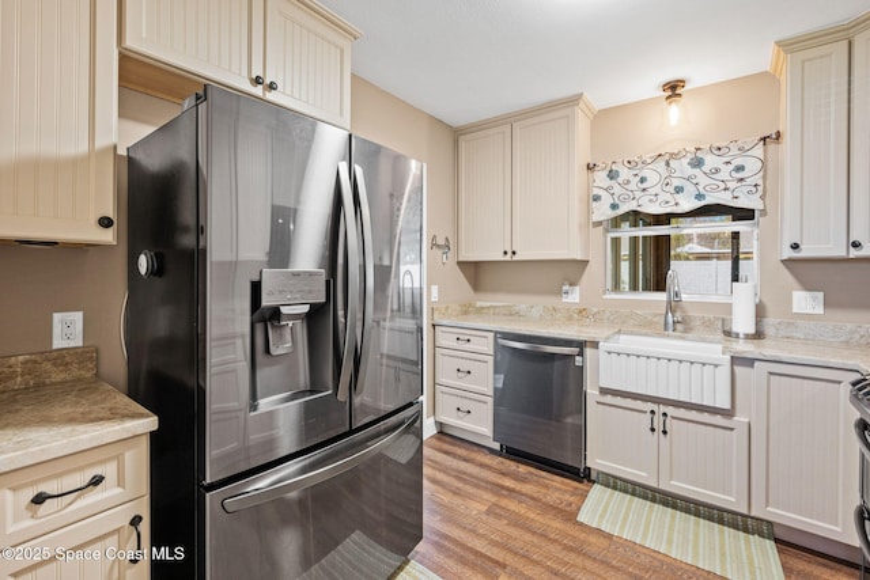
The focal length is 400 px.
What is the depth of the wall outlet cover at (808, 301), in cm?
227.3
